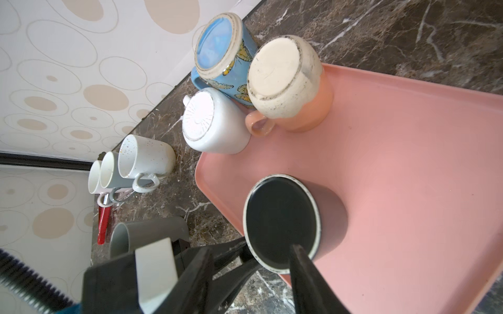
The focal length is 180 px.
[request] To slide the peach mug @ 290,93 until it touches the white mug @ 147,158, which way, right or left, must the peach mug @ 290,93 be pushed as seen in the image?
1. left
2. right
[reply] 1. left
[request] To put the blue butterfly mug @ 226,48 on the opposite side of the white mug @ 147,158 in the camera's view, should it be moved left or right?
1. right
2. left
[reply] 2. left
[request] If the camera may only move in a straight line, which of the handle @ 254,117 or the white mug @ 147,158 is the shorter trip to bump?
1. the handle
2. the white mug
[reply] 1. the handle
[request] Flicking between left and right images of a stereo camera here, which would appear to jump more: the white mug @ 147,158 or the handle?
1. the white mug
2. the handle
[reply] 2. the handle
